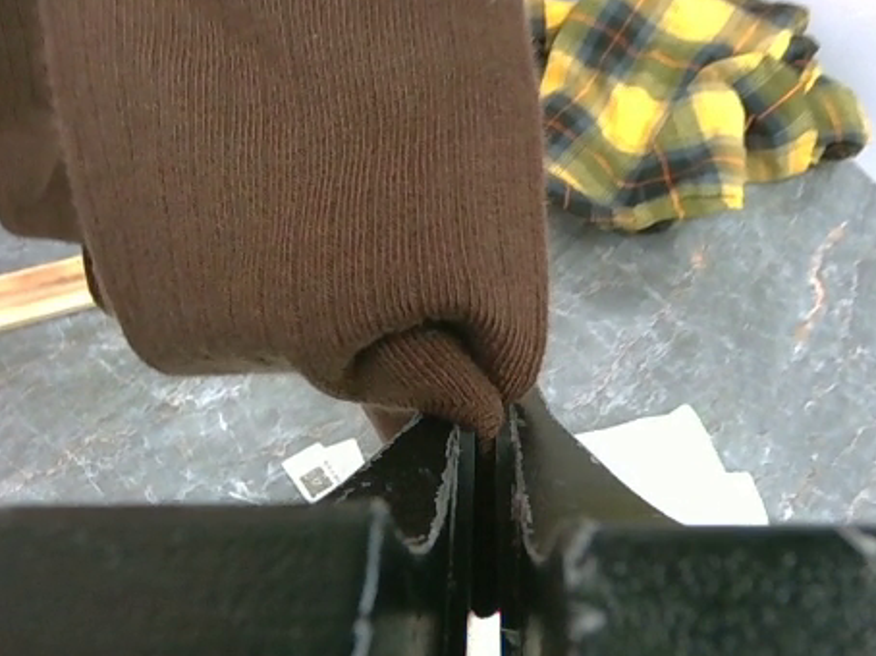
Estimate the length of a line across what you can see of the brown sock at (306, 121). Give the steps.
Actual span ~ 6.3 cm
Opposite edges: (62, 130), (537, 113)
Apparent span = sqrt((537 - 62)**2 + (130 - 113)**2) = 475 px
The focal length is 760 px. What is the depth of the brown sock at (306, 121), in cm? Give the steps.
Distance = focal length * actual span / apparent span = 760 * 6.3 / 475 = 10.1 cm
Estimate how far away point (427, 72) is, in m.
0.099
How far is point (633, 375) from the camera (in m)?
0.539
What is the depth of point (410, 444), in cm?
9.8
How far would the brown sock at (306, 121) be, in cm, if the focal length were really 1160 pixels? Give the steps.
Distance = focal length * actual span / apparent span = 1160 * 6.3 / 475 = 15.4 cm
